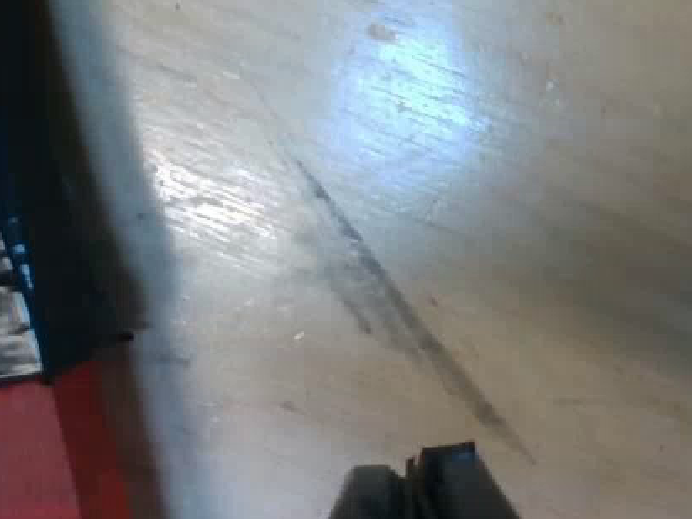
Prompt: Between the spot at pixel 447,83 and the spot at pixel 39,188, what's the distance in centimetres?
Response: Approx. 6.9 cm

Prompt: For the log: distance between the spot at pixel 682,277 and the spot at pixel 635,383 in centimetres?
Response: Approx. 2.1 cm

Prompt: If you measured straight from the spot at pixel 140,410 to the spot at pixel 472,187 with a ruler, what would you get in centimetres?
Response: Approx. 7.8 cm

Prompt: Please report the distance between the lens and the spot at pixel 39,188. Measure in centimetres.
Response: Approx. 17.3 cm

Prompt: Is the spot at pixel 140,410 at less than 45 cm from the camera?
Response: Yes

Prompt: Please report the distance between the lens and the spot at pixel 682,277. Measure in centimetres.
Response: Approx. 17.0 cm

